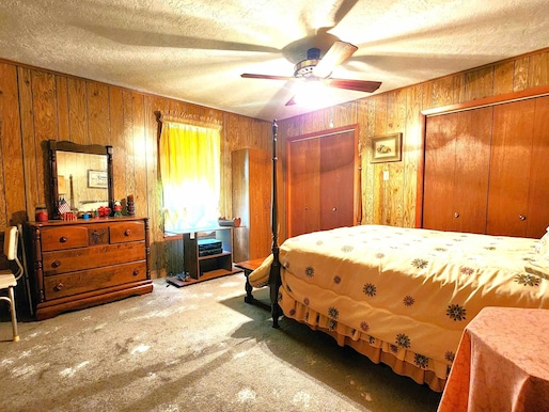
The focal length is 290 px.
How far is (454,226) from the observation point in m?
3.44

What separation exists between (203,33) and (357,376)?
2722 millimetres

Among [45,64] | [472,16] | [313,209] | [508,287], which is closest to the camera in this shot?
[508,287]

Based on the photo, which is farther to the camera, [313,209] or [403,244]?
[313,209]

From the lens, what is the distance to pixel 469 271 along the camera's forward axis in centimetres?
158

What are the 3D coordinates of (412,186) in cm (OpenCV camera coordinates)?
(170, -23, 373)

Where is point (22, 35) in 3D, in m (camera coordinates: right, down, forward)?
(-2.03, -1.37, 2.24)

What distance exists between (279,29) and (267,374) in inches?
98.3

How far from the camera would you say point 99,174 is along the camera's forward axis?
3.23m

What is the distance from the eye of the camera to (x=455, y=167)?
3.42 meters

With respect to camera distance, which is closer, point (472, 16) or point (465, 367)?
point (465, 367)

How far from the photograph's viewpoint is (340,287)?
6.61 ft

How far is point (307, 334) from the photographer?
91.9 inches

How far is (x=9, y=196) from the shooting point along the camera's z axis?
8.84 ft

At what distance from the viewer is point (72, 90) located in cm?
304

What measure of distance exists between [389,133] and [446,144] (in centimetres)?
68

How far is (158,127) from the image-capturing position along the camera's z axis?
146 inches

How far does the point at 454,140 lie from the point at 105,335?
13.1 feet

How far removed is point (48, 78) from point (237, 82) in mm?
1977

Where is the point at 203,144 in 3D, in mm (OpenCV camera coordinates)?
(-1049, -883, 4174)

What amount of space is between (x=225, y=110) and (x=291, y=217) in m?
2.06

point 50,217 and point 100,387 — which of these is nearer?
point 100,387

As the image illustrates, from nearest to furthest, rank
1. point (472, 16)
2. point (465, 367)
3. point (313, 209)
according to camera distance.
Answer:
point (465, 367) < point (472, 16) < point (313, 209)
